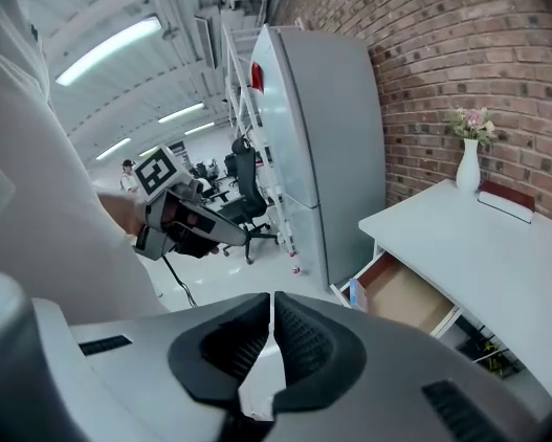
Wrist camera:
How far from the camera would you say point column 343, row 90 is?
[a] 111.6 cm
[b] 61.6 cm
[b] 61.6 cm
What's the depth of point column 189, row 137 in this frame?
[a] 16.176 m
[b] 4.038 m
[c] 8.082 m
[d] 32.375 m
[b] 4.038 m
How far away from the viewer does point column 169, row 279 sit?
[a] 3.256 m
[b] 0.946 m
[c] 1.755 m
[c] 1.755 m
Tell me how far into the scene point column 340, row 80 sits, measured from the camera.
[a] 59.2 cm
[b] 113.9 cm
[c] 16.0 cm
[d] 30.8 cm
[a] 59.2 cm
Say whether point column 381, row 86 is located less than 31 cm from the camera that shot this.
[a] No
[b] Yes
[a] No
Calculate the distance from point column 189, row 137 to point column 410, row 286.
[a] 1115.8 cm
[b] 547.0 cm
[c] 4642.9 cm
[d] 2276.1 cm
[b] 547.0 cm
